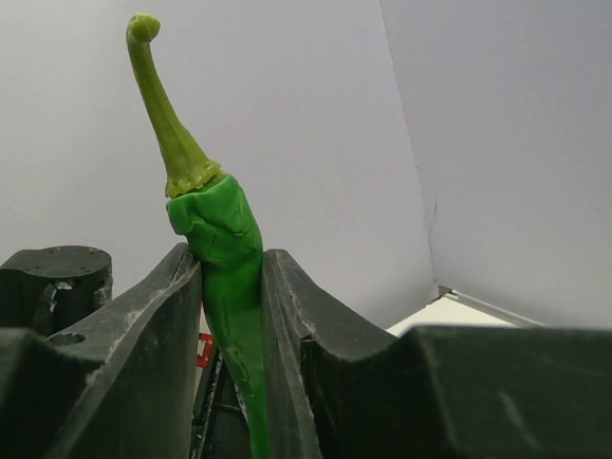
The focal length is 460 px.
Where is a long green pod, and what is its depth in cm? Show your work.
Pixel: (222, 226)
Endpoints: (187, 241), (253, 218)
Size in pixels = √((253 - 187)² + (241 - 218)²) = 70 px
Actual size ≈ 1.9 cm
Distance = focal length · actual size / size in pixels = 460 · 1.9 / 70 = 12.5 cm
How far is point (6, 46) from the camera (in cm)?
55.1
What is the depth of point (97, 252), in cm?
30.4
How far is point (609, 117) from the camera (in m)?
0.552
